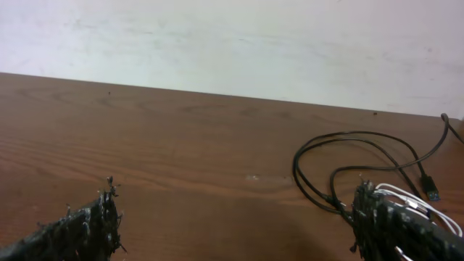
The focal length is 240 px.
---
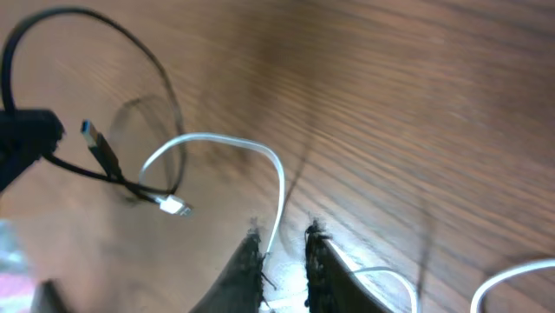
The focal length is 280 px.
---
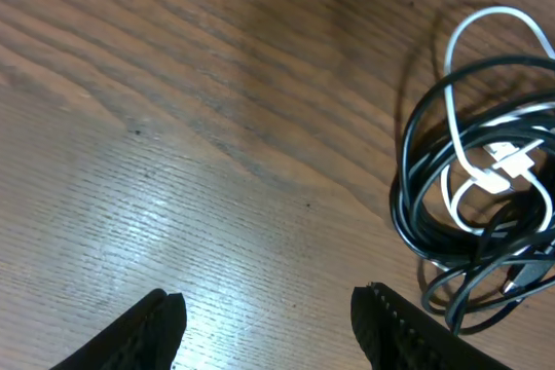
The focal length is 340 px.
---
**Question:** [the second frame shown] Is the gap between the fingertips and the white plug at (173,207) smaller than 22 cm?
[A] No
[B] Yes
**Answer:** [A]

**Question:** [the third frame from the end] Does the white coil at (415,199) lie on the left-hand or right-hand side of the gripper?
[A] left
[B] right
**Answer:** [B]

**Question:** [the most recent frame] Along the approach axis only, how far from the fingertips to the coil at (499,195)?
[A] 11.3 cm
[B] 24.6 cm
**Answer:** [A]

